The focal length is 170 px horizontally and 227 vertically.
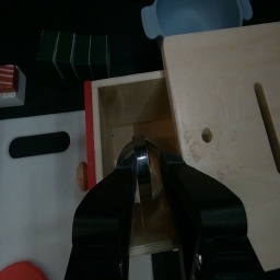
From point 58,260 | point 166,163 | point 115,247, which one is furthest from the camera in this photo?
point 58,260

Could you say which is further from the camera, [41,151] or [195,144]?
[41,151]

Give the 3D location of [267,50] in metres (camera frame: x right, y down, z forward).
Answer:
(0.113, -0.059, 0.150)

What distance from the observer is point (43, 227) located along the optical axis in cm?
21.6

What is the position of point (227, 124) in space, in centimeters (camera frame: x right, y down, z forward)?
(6.9, -0.9, 13.4)

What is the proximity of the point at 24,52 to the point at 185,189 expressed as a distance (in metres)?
0.29

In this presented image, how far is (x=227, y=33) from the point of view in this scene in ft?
0.50

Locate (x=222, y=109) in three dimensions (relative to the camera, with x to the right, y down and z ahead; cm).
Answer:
(6.6, -1.8, 13.7)

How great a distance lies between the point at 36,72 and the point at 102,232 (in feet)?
0.85

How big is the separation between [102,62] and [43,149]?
121 mm

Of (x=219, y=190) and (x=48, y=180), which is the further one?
(x=48, y=180)

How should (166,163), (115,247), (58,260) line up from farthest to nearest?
(58,260) > (166,163) > (115,247)

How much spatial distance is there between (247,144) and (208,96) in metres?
0.04

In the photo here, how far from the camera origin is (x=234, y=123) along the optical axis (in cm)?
13.5

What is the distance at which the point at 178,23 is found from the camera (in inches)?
10.63

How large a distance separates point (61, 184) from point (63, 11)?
8.29 inches

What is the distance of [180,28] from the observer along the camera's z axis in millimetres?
270

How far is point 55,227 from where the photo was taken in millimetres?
217

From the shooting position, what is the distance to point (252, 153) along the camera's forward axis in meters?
0.13

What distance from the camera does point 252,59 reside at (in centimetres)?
14.7

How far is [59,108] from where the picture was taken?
25.0cm

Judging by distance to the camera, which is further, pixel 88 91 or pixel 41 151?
pixel 41 151

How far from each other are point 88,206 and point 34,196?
191 mm
